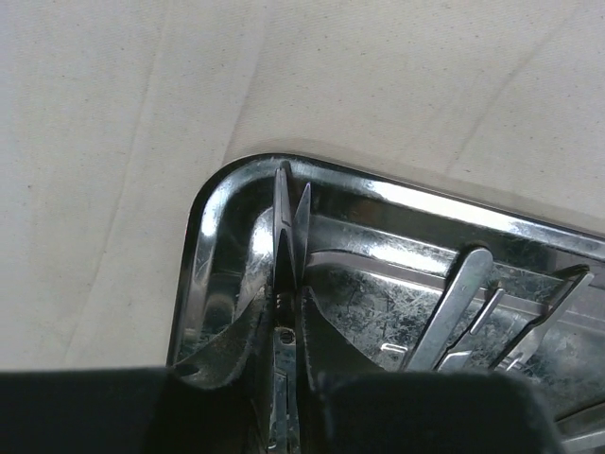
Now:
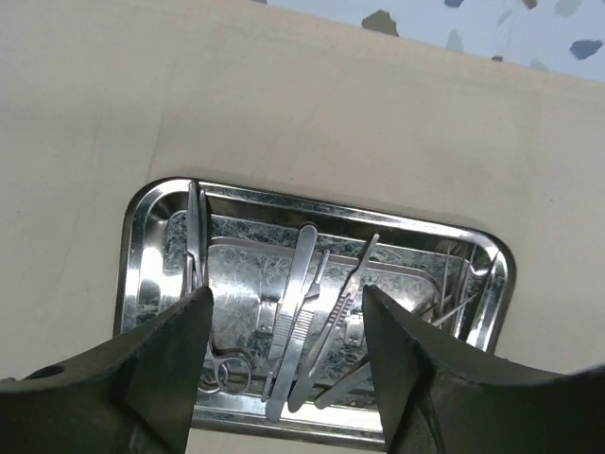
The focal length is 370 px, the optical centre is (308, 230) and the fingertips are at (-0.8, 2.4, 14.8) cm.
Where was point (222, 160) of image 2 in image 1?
[354, 129]
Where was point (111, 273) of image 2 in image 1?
[165, 285]
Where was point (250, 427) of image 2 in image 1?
out of view
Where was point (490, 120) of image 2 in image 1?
out of view
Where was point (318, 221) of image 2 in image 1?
[494, 243]
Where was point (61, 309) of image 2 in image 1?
[97, 326]
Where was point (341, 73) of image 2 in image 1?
out of view
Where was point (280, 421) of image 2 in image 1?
out of view
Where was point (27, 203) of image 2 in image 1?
[46, 176]
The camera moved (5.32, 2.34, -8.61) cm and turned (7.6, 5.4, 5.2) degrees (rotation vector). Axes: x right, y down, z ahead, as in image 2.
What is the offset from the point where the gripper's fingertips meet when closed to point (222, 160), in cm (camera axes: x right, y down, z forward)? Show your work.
Same point in image 1: (354, 129)
Lens distortion: small
With the camera's turn undone = (354, 129) rotated by (-7.6, -5.4, -5.2) degrees = (311, 179)
Parallax in x = 311 - 222 = 89 px
Pixels from centre = 311 - 308 = 3 px
Depth = (focal length * move right - pixels from centre * move ahead) / parallax = (370 * 5.32 - 3 * (-8.61)) / 89 = (1968.4 - (-25.83)) / 89 = 1994.23 / 89 = 22.4 cm
Right of the camera = (x - centre x) * depth / focal length = (222 - 308) * 22.4 / 370 = -5.2 cm
Down from the camera = (y - centre y) * depth / focal length = (160 - 230) * 22.4 / 370 = -4.2 cm
From the fingertips = (right, down, depth) - fingertips = (-5.2, -4.2, 22.4) - (-0.8, 2.4, 14.8) = (-4.4, -6.6, 7.6) cm
Between the fingers? no
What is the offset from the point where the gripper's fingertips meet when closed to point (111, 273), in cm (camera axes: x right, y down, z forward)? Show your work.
Same point in image 1: (165, 285)
Lens distortion: small
With the camera's turn undone = (165, 285) rotated by (-7.6, -5.4, -5.2) degrees = (126, 356)
Parallax in y = 356 - 273 = 83 px
Pixels from centre = 356 - 230 = 126 px
Depth = (focal length * move down - pixels from centre * move ahead) / parallax = (370 * 2.34 - 126 * (-8.61)) / 83 = (865.8 - (-1084.86)) / 83 = 1950.66 / 83 = 23.5 cm
Right of the camera: about -12.7 cm
Down from the camera: about 2.8 cm
From the fingertips = (right, down, depth) - fingertips = (-12.7, 2.8, 23.5) - (-0.8, 2.4, 14.8) = (-11.9, 0.4, 8.7) cm
Between the fingers? no
